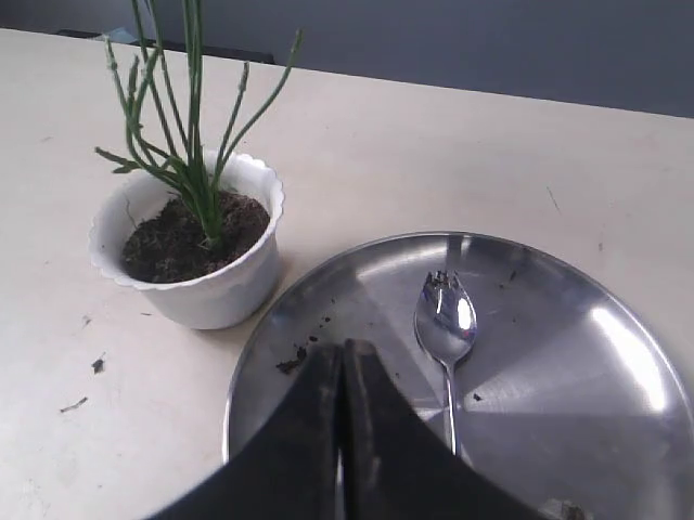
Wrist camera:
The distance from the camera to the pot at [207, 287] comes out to 32 cm.
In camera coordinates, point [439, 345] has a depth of 35 cm.
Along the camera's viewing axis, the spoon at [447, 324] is 35 cm out.
